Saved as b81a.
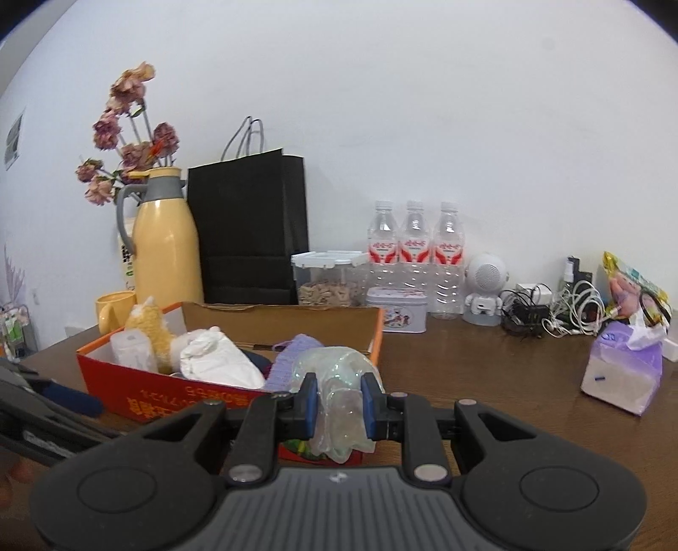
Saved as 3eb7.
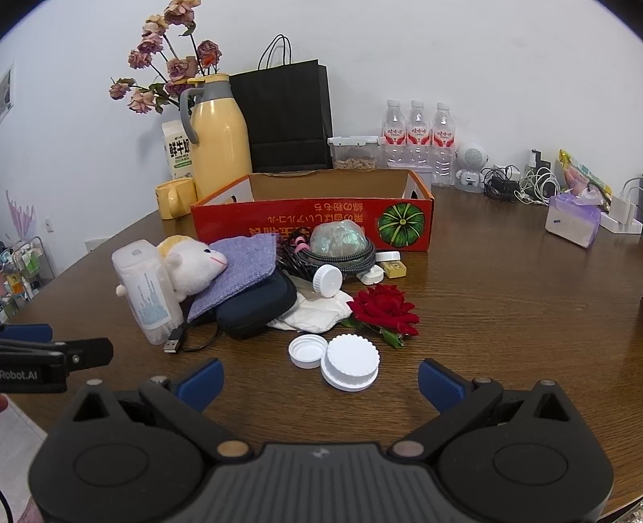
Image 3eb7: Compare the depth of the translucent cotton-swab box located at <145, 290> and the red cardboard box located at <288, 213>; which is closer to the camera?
The translucent cotton-swab box is closer.
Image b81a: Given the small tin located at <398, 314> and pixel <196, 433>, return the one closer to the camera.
Pixel <196, 433>, by the look of it.
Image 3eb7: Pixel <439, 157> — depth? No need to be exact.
Looks like 66 centimetres.
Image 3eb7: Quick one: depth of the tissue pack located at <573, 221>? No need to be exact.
About 38 centimetres.
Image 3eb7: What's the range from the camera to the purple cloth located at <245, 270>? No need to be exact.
26 centimetres, roughly.
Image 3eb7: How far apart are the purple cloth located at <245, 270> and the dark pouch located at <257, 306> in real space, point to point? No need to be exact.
Looks like 4 centimetres.
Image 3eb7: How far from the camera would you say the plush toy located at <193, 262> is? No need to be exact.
I'd estimate 26 centimetres.
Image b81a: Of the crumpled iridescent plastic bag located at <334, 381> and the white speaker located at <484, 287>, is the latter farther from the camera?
Yes
